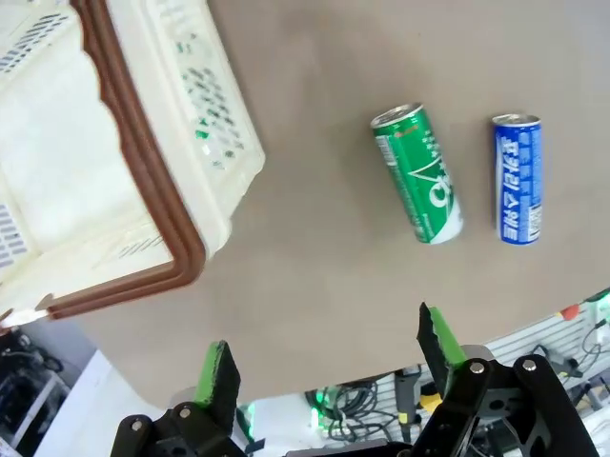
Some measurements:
Of the surface at (112, 24) and the surface at (166, 376), the camera is closer to the surface at (112, 24).
Seen from the camera, of the surface at (532, 69) and the surface at (515, 304) the further one is the surface at (515, 304).
The range from the camera to the surface at (6, 214) is 14.0 inches.
